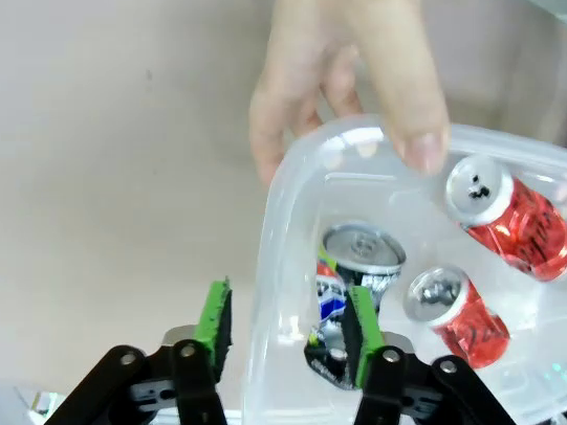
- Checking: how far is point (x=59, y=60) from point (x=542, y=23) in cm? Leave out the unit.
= 54.0
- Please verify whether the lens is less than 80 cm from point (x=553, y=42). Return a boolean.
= True
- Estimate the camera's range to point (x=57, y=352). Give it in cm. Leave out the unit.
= 40.5
